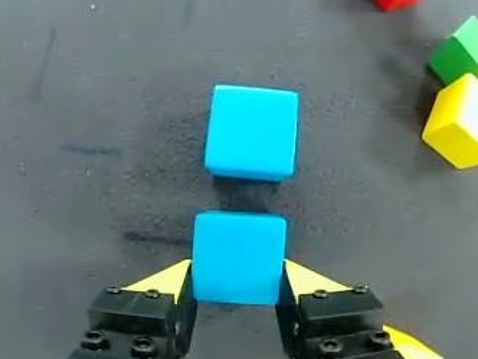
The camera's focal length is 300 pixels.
dist the yellow cube @ [462, 131] to the blue cube @ [252, 120]	9.3 centimetres.
measured depth of the yellow cube @ [462, 131]	10.5 centimetres.
the blue cube @ [252, 120] grip opening	3.1 centimetres.
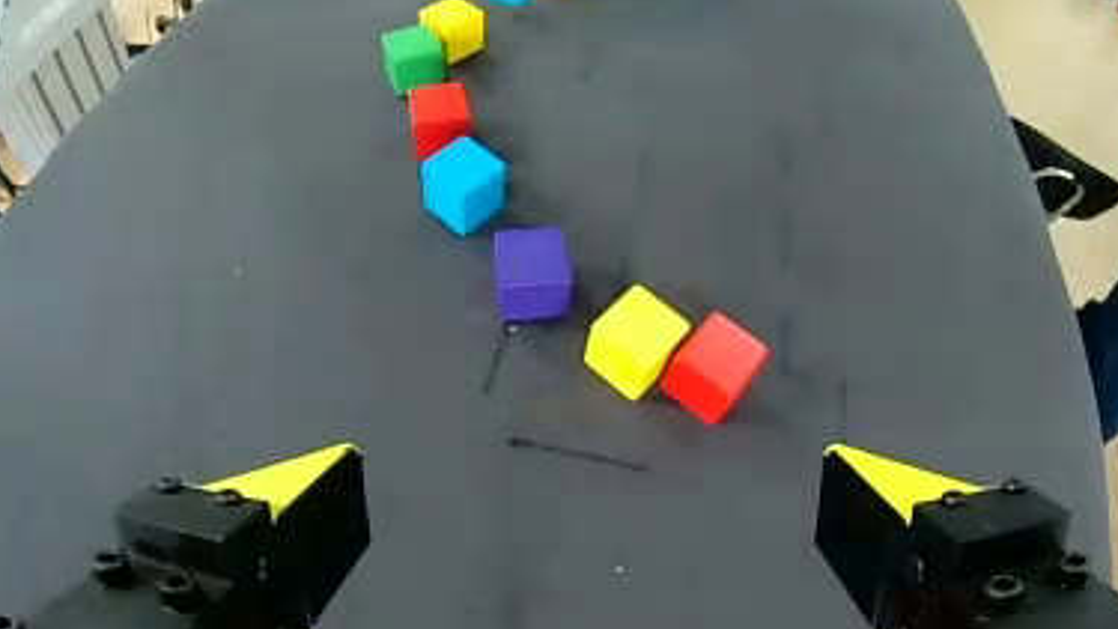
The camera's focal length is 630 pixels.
dist the purple cube @ [532, 254] to the red cube @ [705, 377]	8.9 centimetres.
measured depth of the blue cube @ [460, 174]	29.1 centimetres.
the yellow cube @ [633, 338] grip opening	3.1 centimetres.
